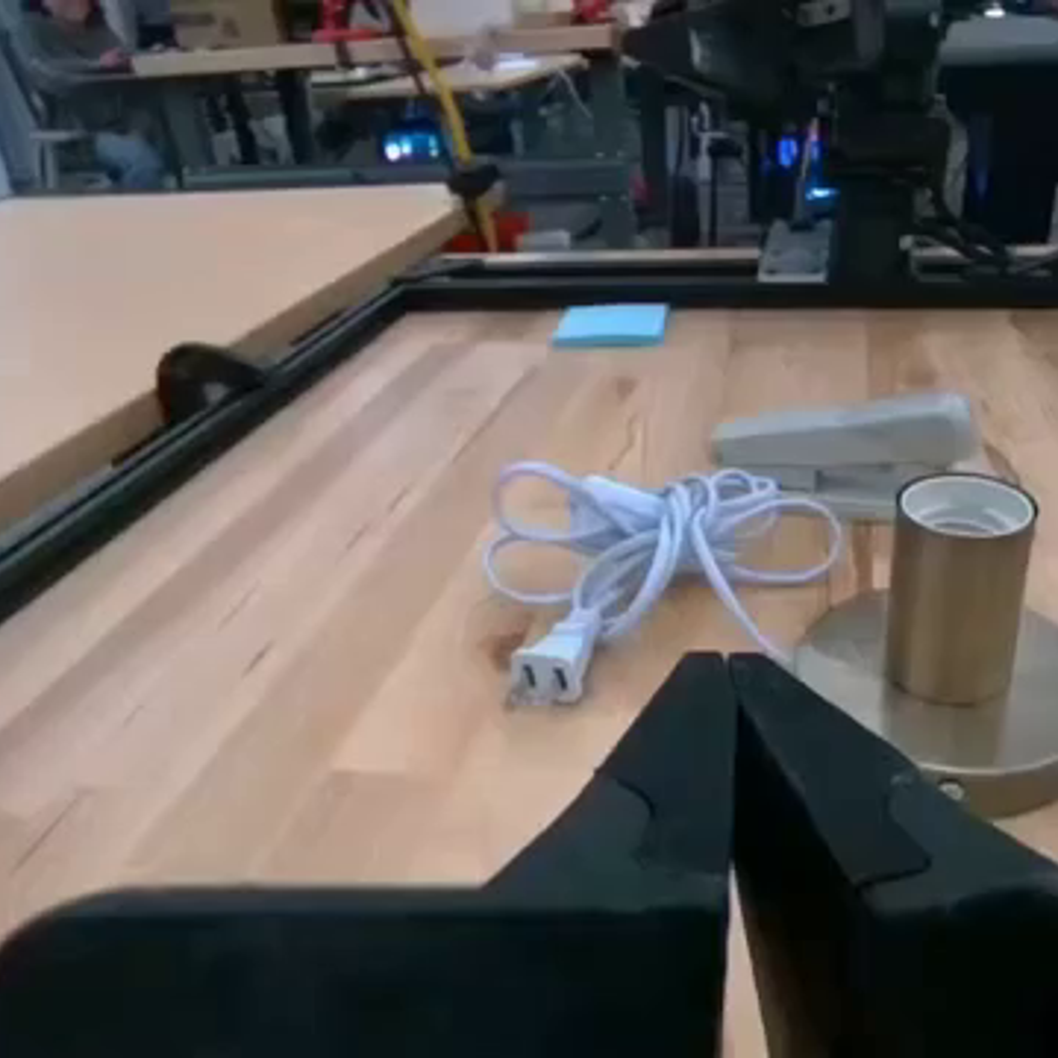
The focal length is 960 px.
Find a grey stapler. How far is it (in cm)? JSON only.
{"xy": [839, 454], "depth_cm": 41.0}
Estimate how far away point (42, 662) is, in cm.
36.7
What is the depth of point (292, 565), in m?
0.413
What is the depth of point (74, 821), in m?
0.300
